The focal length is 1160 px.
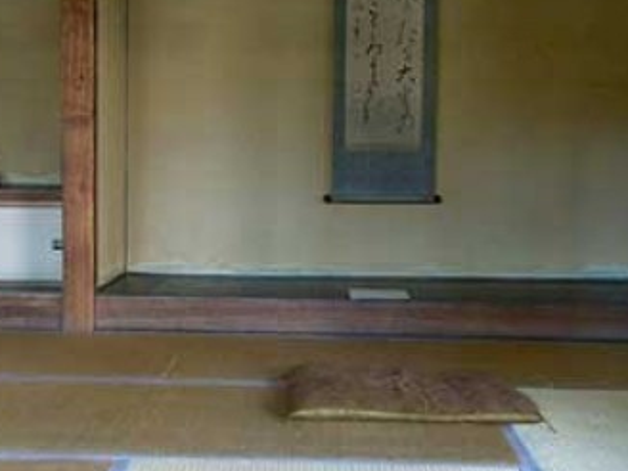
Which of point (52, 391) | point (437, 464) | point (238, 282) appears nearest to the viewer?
point (437, 464)

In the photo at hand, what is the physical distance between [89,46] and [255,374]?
5.67 feet

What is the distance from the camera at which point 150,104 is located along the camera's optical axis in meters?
5.92

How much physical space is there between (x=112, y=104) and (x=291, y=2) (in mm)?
1083

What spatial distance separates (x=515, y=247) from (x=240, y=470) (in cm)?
327

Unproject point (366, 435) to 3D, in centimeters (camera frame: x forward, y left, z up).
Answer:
(332, -15, -57)

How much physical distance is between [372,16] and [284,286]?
143 centimetres

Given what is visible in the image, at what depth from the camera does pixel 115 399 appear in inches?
145

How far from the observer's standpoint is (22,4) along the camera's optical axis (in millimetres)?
5942

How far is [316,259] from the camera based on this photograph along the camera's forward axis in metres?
5.96

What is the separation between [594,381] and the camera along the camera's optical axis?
4.13 meters

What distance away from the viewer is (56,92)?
5.98 meters

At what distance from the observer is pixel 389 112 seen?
19.2 ft

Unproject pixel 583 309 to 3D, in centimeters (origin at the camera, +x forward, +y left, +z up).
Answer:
(500, -113, -31)

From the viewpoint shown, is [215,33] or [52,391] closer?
[52,391]

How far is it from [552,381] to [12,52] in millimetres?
3361

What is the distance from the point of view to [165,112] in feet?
19.4

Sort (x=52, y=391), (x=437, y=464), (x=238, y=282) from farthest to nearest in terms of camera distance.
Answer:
(x=238, y=282) > (x=52, y=391) > (x=437, y=464)

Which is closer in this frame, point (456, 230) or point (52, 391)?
point (52, 391)

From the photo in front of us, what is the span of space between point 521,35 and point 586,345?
1770mm

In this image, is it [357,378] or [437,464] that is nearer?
[437,464]

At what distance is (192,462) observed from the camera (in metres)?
2.98

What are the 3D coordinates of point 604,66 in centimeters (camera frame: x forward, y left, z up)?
(587, -143, 84)
